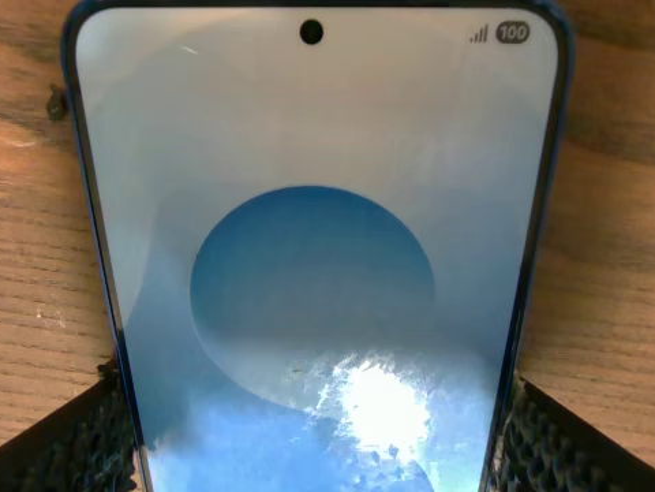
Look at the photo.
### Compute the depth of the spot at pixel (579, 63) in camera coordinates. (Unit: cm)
7.2

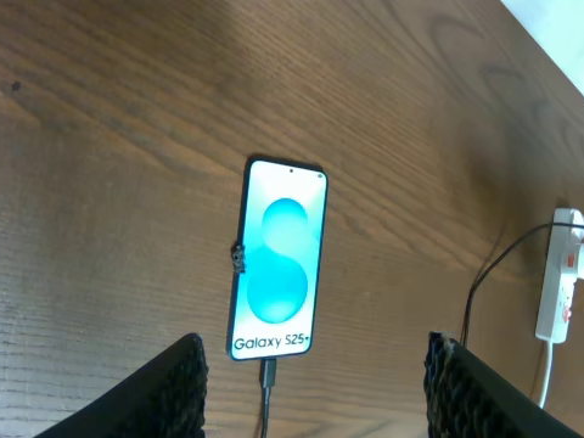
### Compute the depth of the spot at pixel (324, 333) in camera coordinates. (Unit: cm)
35.8

